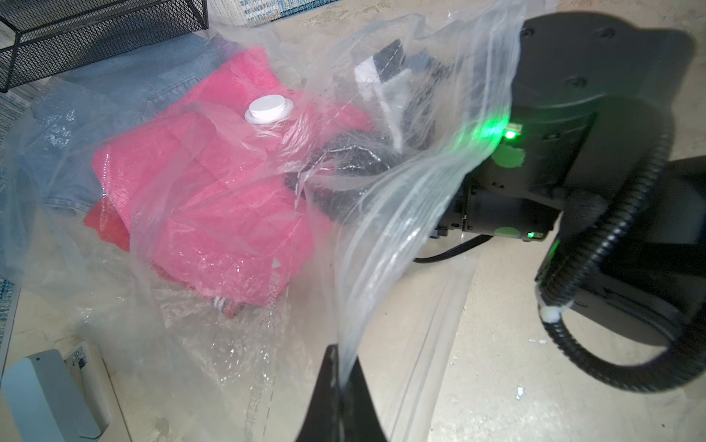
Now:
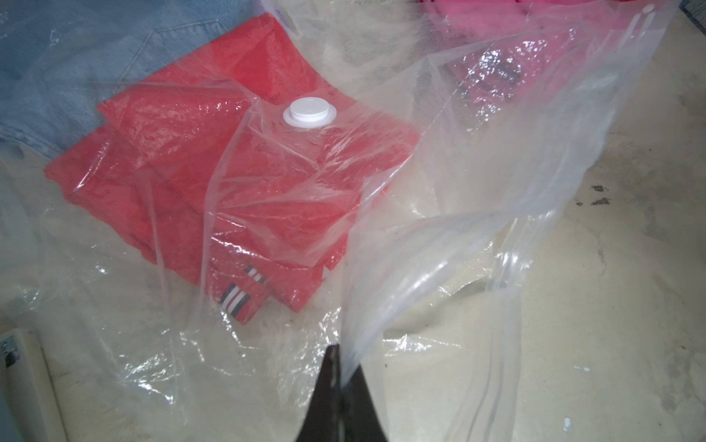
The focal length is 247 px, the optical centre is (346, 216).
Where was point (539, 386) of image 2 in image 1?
[493, 359]
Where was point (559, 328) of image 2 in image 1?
[514, 305]
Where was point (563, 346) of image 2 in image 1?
[518, 321]
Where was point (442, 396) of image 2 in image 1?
[401, 373]
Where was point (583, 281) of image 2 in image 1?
[541, 259]
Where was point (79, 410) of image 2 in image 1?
[127, 395]
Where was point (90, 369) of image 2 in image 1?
[132, 366]
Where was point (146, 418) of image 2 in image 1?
[172, 399]
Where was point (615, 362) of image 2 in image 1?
[573, 333]
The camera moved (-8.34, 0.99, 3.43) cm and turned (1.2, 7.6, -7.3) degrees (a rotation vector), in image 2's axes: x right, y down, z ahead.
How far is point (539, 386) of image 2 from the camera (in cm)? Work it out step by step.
Match in image 1: (493, 359)
Lens distortion: small, but non-square pixels can throw off triangulation
Depth ≈ 22.8 cm
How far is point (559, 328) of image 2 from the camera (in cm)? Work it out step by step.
Match in image 1: (514, 305)
Lens distortion: small
Corrected for the turn = (514, 305) rotated by (-1.2, -7.6, 7.3) degrees = (459, 322)
Shift in x = 459 - 559 = -100 px
Pixels from centre = 459 - 346 = 113 px
Depth = (focal length * move right - pixels from centre * move ahead) / shift = (247 * (-8.34) - 113 * 3.43) / (-100) = (-2059.98 - 387.59) / (-100) = -2447.57 / (-100) = 24.5 cm
